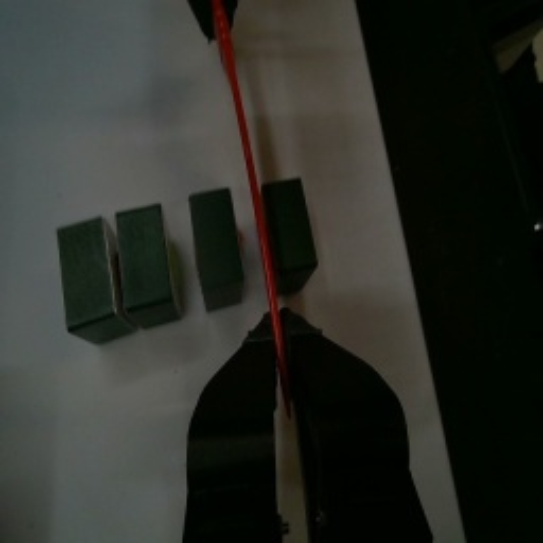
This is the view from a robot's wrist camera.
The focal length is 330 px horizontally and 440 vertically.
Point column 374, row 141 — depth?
Approx. 18.6 centimeters
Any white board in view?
Yes
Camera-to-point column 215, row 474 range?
Approx. 7.1 centimeters
